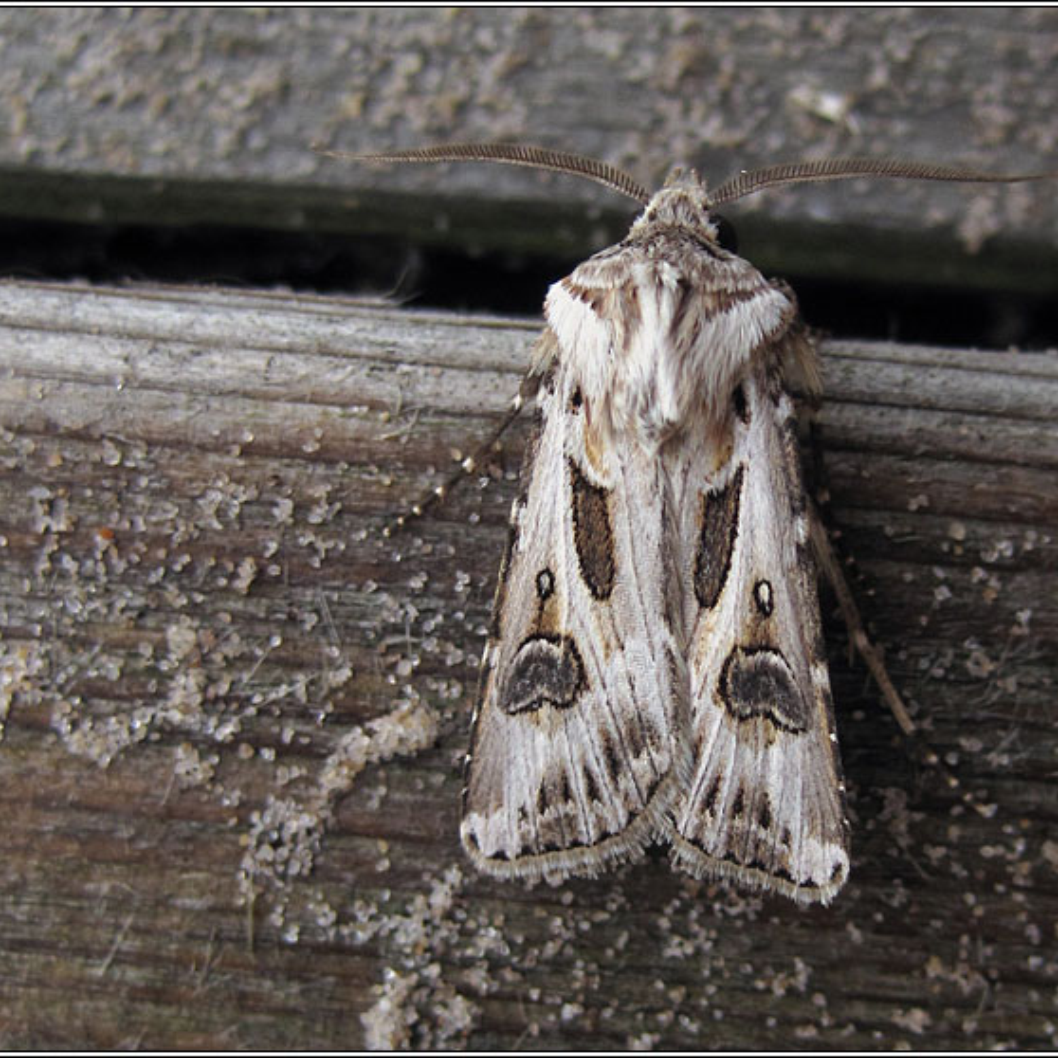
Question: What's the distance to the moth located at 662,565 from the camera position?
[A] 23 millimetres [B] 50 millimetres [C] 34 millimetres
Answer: C

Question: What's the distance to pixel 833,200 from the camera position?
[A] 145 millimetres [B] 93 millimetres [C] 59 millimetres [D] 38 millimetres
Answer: D

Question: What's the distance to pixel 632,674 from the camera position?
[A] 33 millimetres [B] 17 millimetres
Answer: A

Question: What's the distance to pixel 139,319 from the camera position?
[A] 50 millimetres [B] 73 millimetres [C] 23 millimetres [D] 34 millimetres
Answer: D

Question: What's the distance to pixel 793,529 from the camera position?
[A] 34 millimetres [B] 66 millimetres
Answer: A

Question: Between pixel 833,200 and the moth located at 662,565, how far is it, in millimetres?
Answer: 13 millimetres

